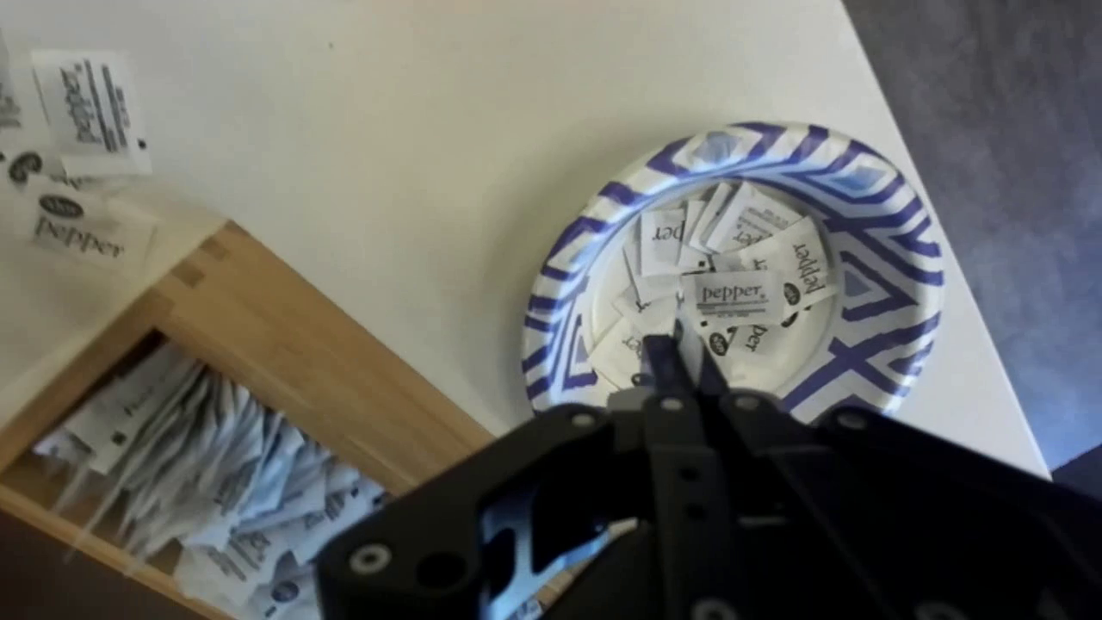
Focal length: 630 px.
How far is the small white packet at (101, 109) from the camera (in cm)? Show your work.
Actual size ≈ 2.7 cm
Edges: (49, 122), (137, 101)
Size in the image = sqrt((137 - 49)^2 + (122 - 101)^2) = 90 px
Depth = focal length * actual size / size in the image = 630 * 2.7 / 90 = 18.9 cm
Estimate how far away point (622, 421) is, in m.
0.129
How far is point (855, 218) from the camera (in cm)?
21.6
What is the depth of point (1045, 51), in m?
1.036
